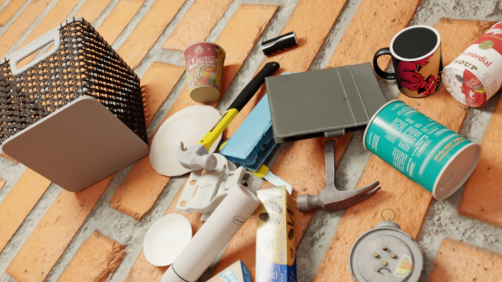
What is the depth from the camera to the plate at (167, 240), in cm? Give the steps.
Edge pixels: (184, 216), (148, 261)
True span parallel to the image plane ≈ 10.9 cm
Apparent span = √((184 − 148)² + (261 − 216)²) = 58 px
Focal length ≈ 450 px
Distance = focal length × true span / apparent span = 450 × 10.9 / 58 = 84.6 cm
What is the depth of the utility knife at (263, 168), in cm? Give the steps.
Edge pixels: (221, 145), (292, 191)
True span parallel to the image plane ≈ 16.3 cm
Apparent span = √((292 − 221)² + (191 − 145)²) = 85 px
Distance = focal length × true span / apparent span = 450 × 16.3 / 85 = 86.3 cm
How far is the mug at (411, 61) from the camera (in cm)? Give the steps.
Edge pixels: (412, 26), (412, 97)
True span parallel to the image plane ≈ 12.8 cm
Apparent span = 97 − 26 = 71 px
Distance = focal length × true span / apparent span = 450 × 12.8 / 71 = 81.1 cm
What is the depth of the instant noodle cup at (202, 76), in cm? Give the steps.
Edge pixels: (204, 41), (204, 104)
True span parallel to the image plane ≈ 14.2 cm
Apparent span = 104 − 41 = 63 px
Distance = focal length × true span / apparent span = 450 × 14.2 / 63 = 101.4 cm
